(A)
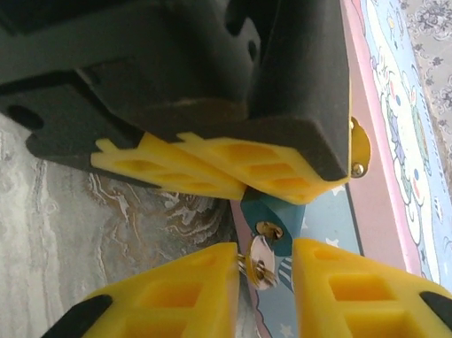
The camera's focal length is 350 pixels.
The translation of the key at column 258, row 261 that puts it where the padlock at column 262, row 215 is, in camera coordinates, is 0.0 inches to the right, 0.5 inches up and 0.2 inches forward.
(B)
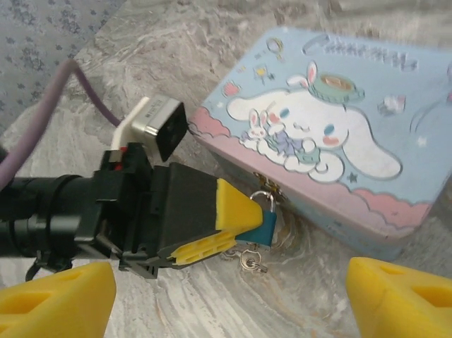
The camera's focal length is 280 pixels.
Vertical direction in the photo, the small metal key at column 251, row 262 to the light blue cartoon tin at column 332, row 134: up.
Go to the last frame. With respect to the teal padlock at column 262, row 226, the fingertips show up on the left side of the frame.
